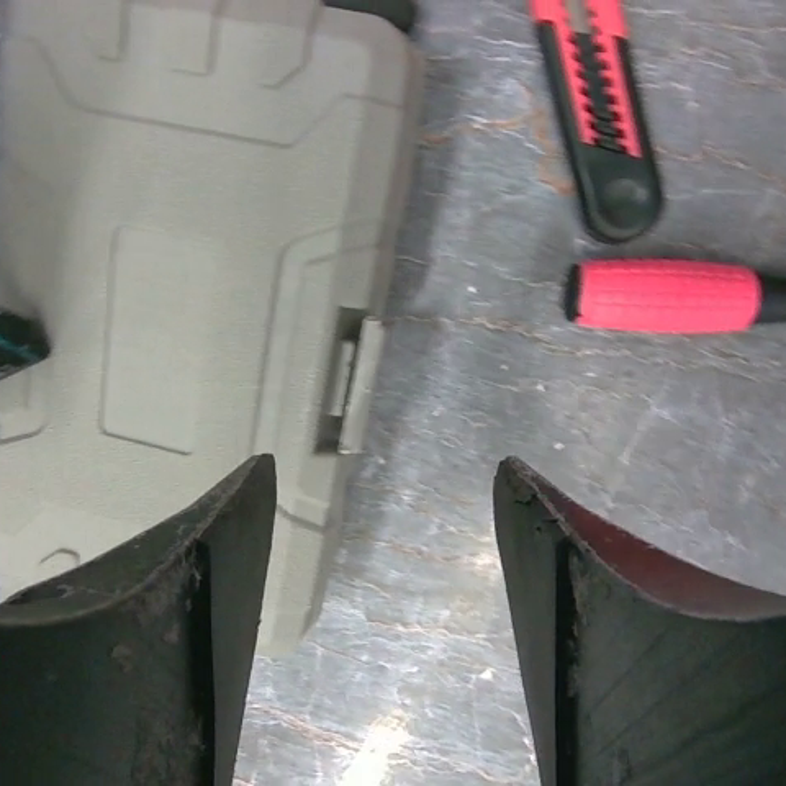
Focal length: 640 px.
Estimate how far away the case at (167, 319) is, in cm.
19.4
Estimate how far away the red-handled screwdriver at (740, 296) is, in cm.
19.3
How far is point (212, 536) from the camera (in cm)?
9.8
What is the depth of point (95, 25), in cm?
17.4
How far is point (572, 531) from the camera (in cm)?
9.8
